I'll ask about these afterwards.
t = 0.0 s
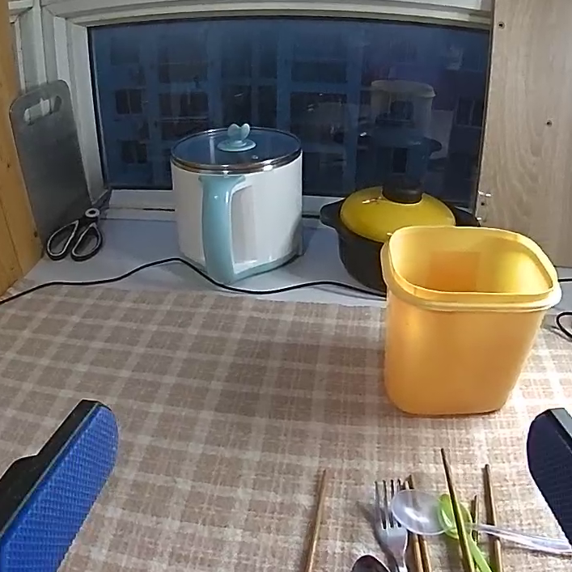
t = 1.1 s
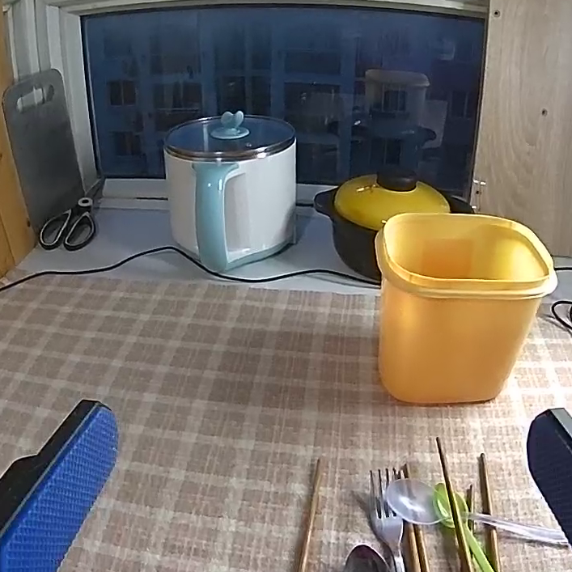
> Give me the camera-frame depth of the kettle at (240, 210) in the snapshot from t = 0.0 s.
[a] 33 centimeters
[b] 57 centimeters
[b]
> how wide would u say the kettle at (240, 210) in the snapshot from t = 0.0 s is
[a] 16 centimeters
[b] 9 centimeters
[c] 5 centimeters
[a]
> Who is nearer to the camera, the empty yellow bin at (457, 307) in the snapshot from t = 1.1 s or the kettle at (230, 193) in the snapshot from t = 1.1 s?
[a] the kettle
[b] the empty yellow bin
[b]
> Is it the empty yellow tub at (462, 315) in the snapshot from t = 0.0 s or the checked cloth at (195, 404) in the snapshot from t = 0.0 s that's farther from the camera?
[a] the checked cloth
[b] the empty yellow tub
[a]
